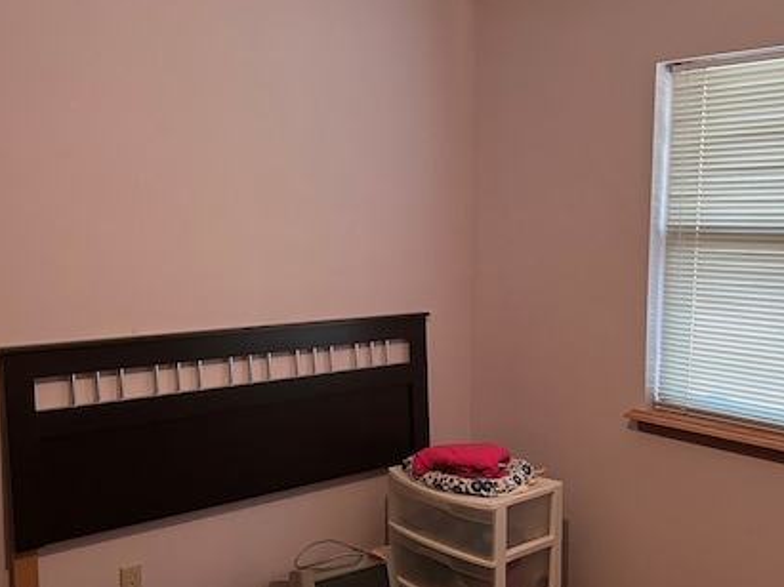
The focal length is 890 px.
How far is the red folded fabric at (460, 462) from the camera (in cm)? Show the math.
Edge pixels: (411, 460), (510, 460)
Actual size ≈ 33.7 cm
Size in the image = 510 − 411 = 99 px
Depth = focal length × actual size / size in the image = 890 × 33.7 / 99 = 303.0 cm
